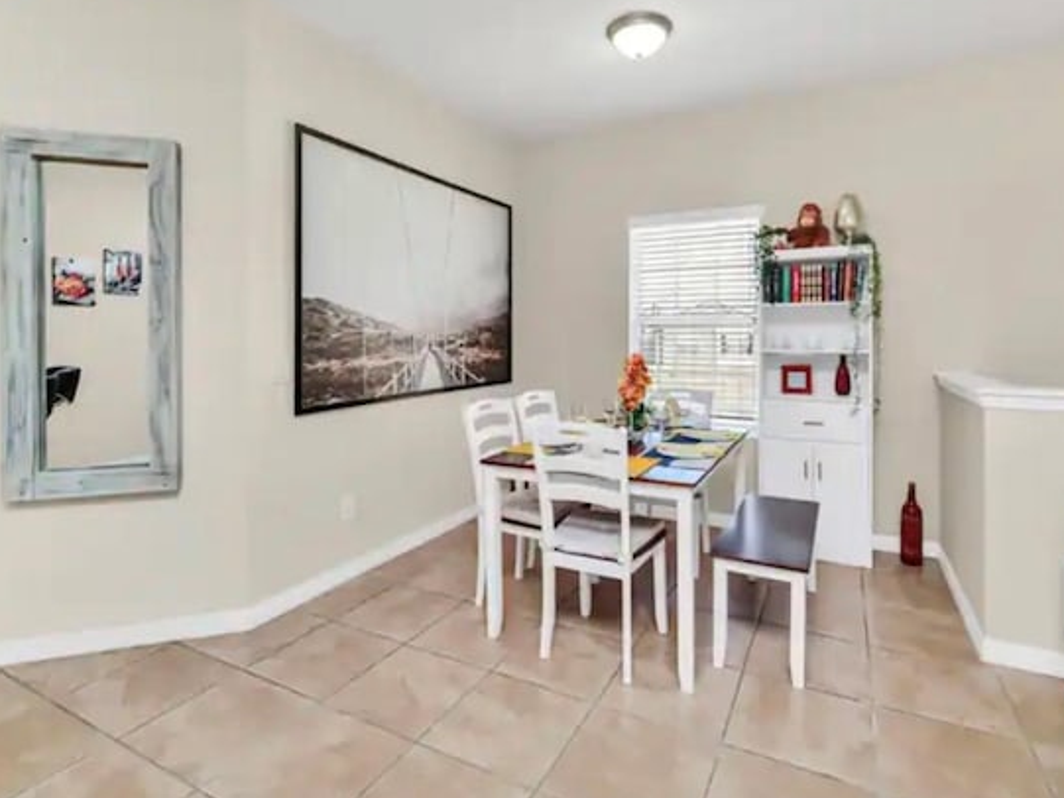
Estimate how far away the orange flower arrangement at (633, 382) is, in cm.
273.2
